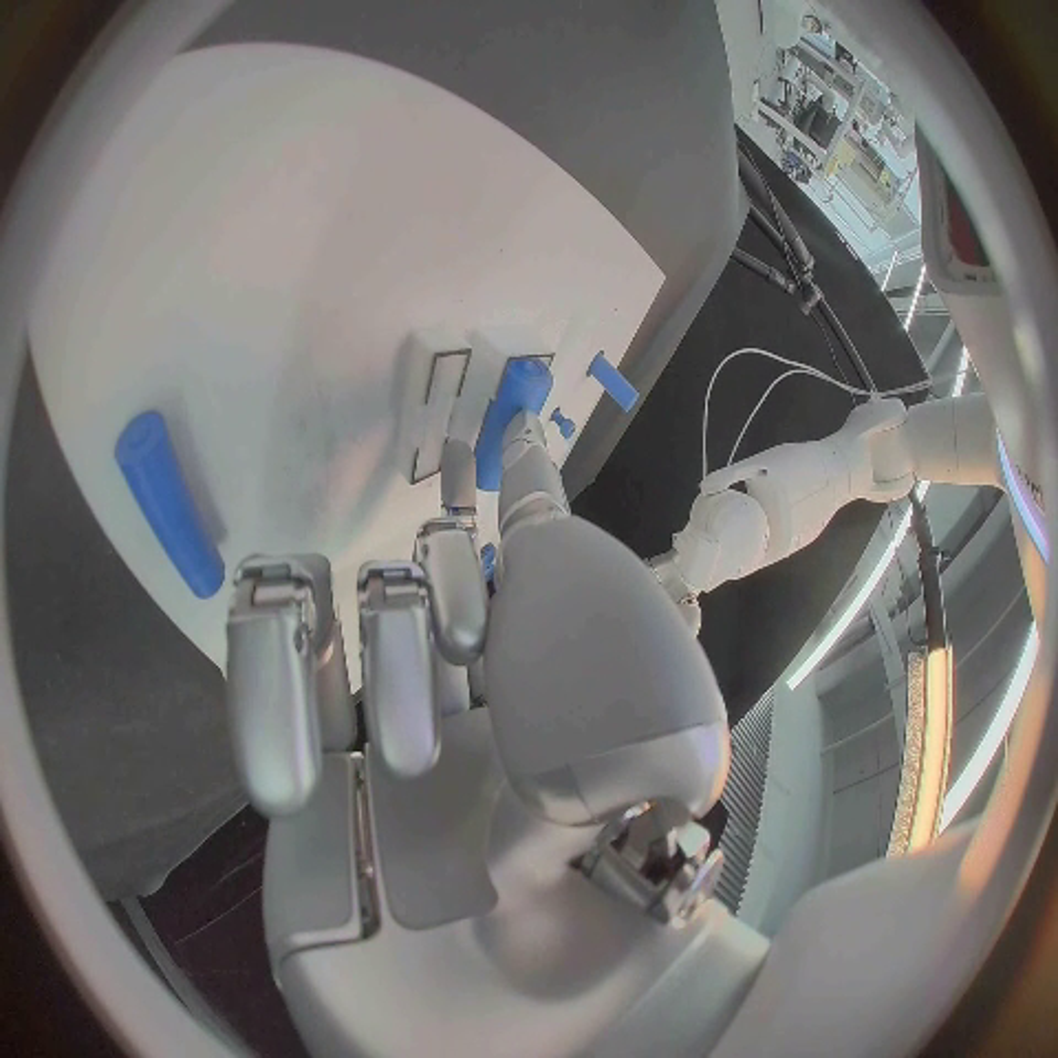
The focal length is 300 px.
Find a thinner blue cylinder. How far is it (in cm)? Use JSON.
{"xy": [605, 373], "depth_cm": 20.9}
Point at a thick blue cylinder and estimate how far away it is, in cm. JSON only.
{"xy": [527, 384], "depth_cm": 12.0}
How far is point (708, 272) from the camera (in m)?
0.35
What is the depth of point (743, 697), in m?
0.89
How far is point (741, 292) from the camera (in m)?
0.45
